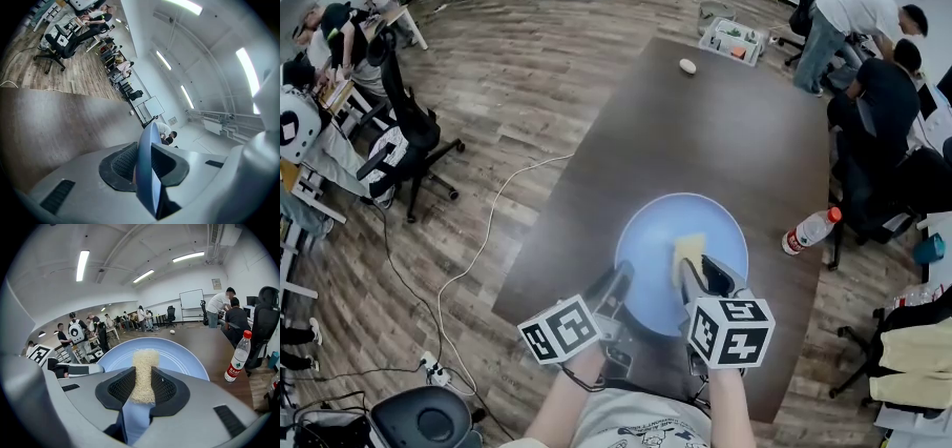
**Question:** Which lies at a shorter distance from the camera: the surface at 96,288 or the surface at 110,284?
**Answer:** surface at 96,288

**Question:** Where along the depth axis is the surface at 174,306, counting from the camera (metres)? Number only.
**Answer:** 3.47

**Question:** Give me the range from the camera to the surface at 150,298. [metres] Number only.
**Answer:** 4.12

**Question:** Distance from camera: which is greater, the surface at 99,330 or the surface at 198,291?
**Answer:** surface at 198,291

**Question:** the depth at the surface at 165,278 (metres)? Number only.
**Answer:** 3.06

